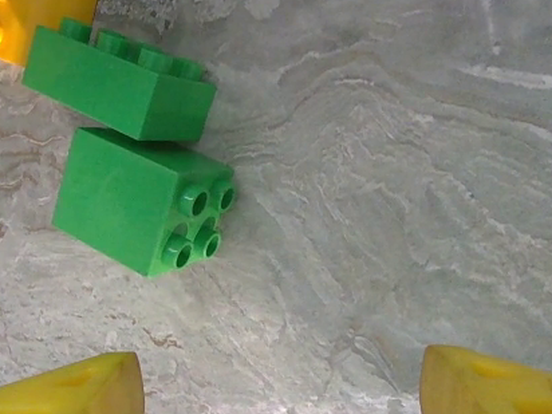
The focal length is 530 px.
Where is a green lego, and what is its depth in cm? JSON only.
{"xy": [145, 202], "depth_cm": 14.4}
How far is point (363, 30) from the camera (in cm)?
14.9
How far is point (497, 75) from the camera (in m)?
0.135
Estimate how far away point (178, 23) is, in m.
0.173
